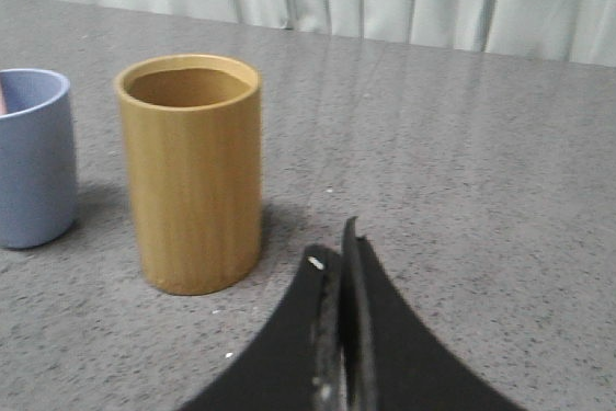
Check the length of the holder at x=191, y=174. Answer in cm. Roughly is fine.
Roughly 15 cm
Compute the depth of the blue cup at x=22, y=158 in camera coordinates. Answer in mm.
Roughly 333 mm
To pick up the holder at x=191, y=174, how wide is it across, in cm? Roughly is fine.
Roughly 8 cm
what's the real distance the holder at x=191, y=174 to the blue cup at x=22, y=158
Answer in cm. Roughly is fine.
Roughly 12 cm
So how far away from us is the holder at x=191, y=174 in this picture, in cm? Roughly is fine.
Roughly 30 cm
